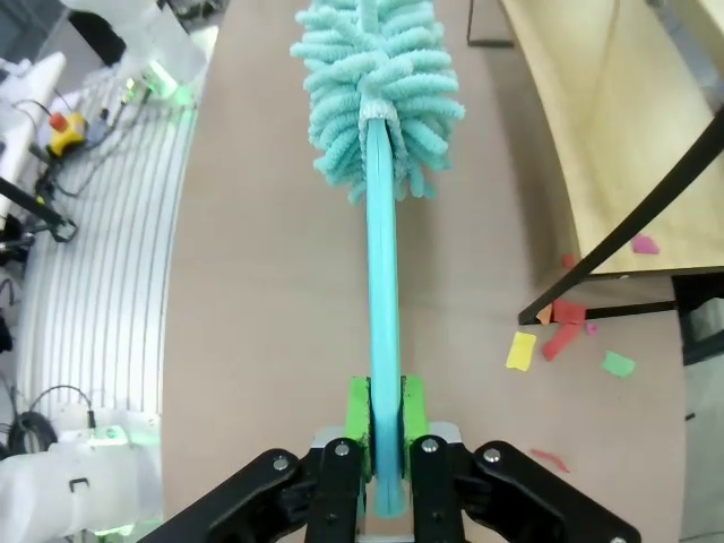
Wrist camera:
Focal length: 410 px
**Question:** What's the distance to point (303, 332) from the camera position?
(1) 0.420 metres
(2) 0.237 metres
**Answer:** 1

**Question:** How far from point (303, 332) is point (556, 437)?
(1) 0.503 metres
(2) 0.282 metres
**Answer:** 2

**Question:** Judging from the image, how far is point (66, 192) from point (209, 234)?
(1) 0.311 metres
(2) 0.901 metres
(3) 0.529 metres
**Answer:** 3

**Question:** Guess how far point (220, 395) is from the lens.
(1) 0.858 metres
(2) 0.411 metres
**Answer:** 2

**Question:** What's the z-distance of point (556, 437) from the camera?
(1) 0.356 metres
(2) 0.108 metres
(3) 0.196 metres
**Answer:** 1

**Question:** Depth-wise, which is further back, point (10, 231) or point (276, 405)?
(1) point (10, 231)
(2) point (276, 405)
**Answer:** 1

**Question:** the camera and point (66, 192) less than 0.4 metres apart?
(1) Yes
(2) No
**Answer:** 2

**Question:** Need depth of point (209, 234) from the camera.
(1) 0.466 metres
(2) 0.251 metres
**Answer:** 1

